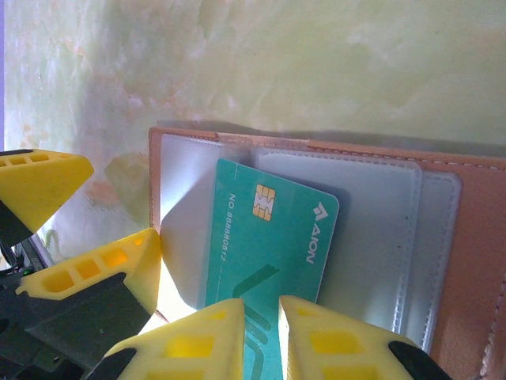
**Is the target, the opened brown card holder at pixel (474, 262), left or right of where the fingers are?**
Right

